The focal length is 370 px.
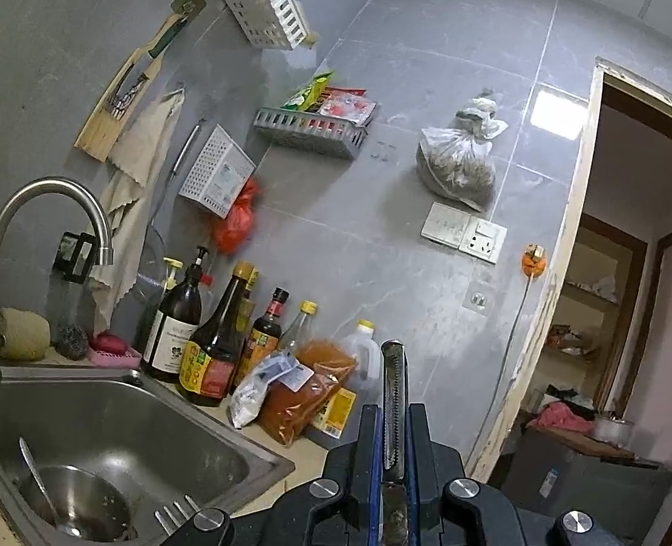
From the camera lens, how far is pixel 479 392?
679 mm

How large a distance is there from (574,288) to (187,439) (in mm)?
2086

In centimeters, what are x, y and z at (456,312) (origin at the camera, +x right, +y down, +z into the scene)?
(24.4, 7.8, 72.6)

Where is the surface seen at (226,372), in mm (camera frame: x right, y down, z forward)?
(-199, 171, 625)

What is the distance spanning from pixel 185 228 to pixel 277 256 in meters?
0.226

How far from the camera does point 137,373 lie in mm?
595

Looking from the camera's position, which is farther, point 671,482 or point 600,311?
point 600,311

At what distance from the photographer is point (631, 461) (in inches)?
32.39

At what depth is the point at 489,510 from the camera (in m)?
0.061

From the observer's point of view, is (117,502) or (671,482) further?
(671,482)

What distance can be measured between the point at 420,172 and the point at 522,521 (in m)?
0.788

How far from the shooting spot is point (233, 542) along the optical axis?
0.196 ft

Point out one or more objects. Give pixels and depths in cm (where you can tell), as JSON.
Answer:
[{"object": "flat metal knife", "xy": [394, 396]}, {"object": "fork", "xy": [176, 513]}, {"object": "steel bowl", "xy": [103, 503], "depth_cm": 36.0}, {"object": "ladle", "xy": [39, 482]}]

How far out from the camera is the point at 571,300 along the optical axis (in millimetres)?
1860

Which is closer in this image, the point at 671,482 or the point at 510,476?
the point at 671,482

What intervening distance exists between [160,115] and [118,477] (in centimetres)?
60.3

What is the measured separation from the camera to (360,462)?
0.269 ft

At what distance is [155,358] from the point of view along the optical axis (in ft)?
2.057
